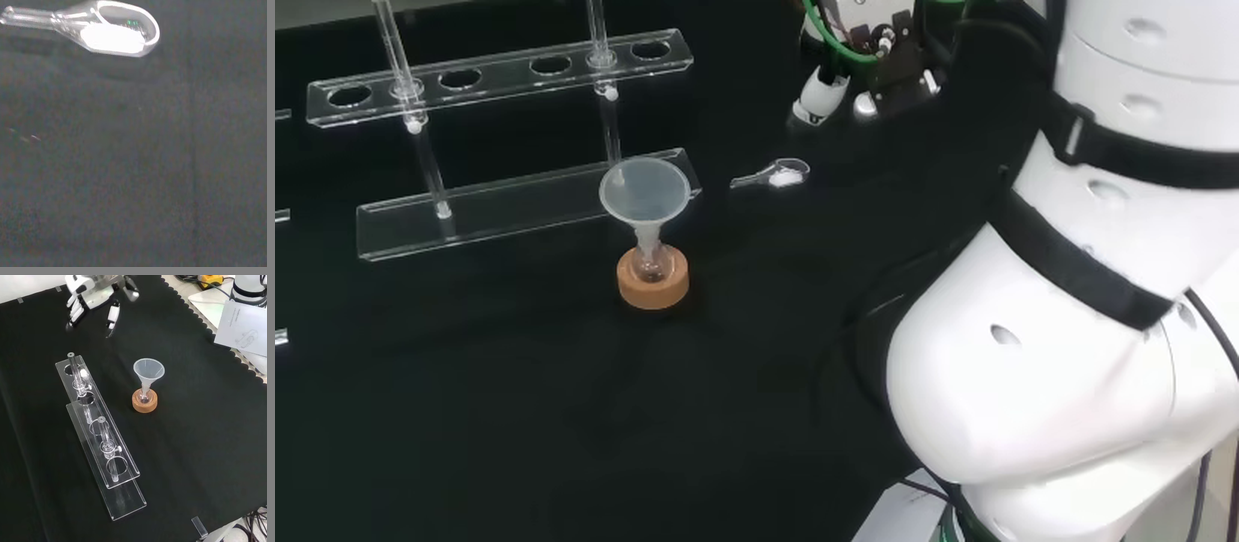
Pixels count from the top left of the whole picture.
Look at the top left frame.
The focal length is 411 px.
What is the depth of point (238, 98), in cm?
29.0
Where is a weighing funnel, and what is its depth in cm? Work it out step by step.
Position in the image: (100, 34)
Edges: (1, 13), (160, 33)
Size in pixels = √((160 − 1)² + (33 − 13)²) = 160 px
Actual size ≈ 11.0 cm
Depth = focal length × actual size ÷ size in pixels = 411 × 11.0 ÷ 160 = 28.3 cm
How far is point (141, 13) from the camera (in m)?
0.297
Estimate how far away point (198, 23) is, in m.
0.322
